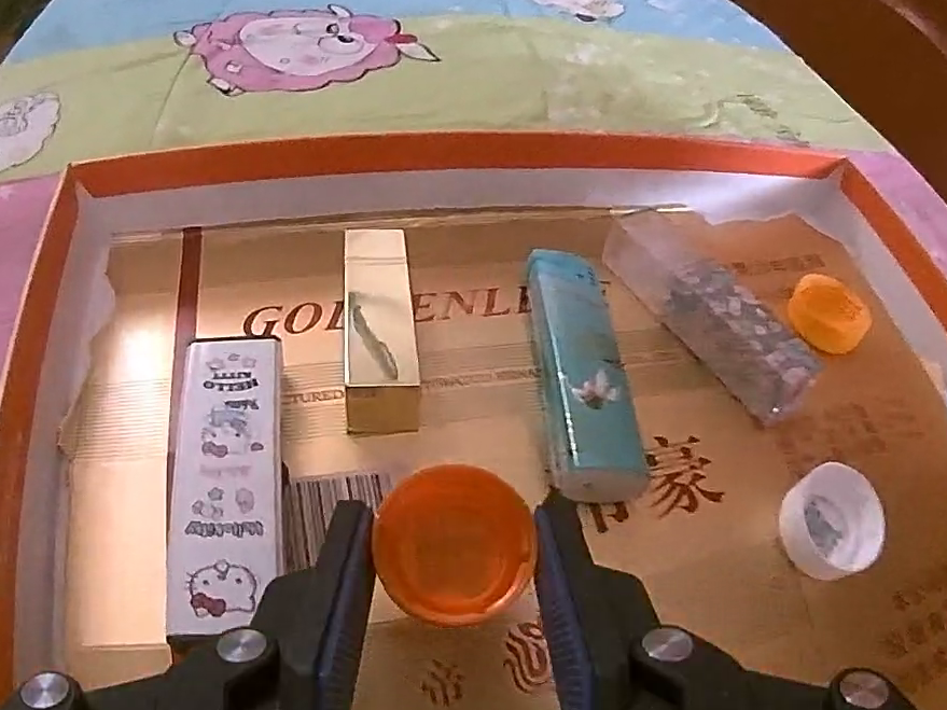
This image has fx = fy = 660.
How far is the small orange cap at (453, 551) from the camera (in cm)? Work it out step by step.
True span ≈ 3.1 cm
Edges: (453, 464), (453, 625)
Span in the image = 625 - 464 = 161 px
Depth = focal length · true span / span in the image = 660 · 3.1 / 161 = 12.7 cm
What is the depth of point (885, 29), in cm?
55.7
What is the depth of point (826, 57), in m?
0.656
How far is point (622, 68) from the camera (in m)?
0.334
